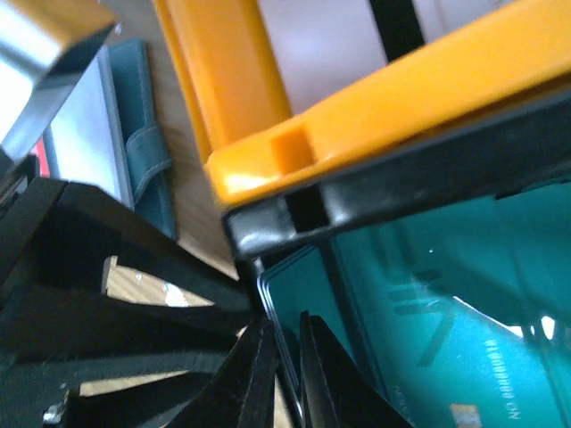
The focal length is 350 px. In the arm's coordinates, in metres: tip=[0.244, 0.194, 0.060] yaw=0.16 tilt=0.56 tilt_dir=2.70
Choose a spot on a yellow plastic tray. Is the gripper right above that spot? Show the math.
Yellow plastic tray: pixel (259, 152)
Where the gripper would land: (336, 289)
Gap right in the picture ≈ 0.010 m (measured parallel to the ground, though from here the point appears left of the landing spot)
Gap up in the picture ≈ 0.048 m
Picture right, in the arm's axes = (cos(yaw), sin(yaw)) = (cos(0.16), sin(0.16)) = (0.987, 0.159)
Picture up, in the arm's axes = (-sin(yaw), cos(yaw)) = (-0.159, 0.987)
Move = gap right × picture right + gap up × picture up = 0.010 × (0.987, 0.159) + 0.048 × (-0.159, 0.987) = (0.002, 0.049) m
Target = tip + move = (0.244, 0.194) + (0.002, 0.049) = (0.246, 0.243) m
Length of the move = √(0.002² + 0.049²) = 0.049 m
Lined up (within 0.02 m)? 0.049 ≥ 0.02, so no
